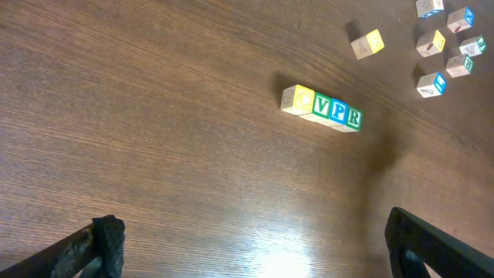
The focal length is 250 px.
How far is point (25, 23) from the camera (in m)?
0.227
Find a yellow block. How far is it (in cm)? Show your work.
Pixel: (374, 39)
Edges: (371, 32), (379, 50)
Size in the image = sqrt((379 - 371)^2 + (50 - 32)^2) = 20 px
Physical size: about 3.1 cm
Depth = focal length * physical size / size in the image = 250 * 3.1 / 20 = 38.8 cm
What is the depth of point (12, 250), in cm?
21.7
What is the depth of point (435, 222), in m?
0.474
